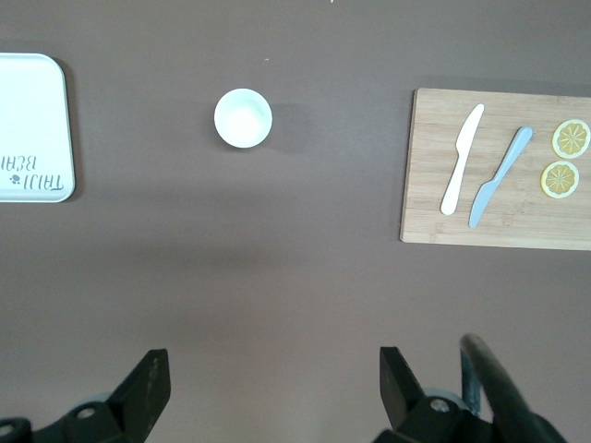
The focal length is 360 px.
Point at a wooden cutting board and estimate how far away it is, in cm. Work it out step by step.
Location: (522, 217)
Edges: (495, 246), (502, 93)
Span in the image = √((502 − 495)² + (246 − 93)²) = 153 px
Real span ≈ 23.8 cm
Distance from the camera = focal length × real span / span in the image = 360 × 23.8 / 153 = 56.0 cm
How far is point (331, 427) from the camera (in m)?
0.644
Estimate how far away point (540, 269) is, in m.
0.596
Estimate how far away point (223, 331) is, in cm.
60.9
